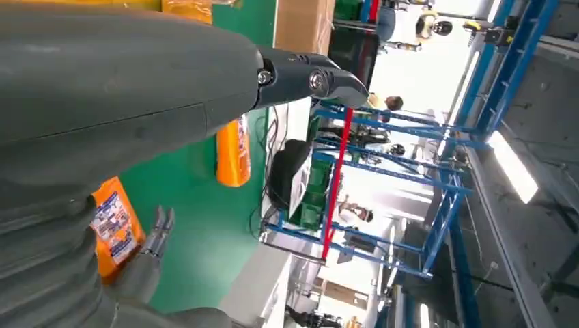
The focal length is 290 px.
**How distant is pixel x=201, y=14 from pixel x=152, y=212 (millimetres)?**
364

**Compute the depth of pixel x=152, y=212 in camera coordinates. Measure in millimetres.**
533

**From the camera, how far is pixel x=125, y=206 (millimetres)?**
441

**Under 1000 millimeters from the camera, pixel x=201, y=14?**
yes

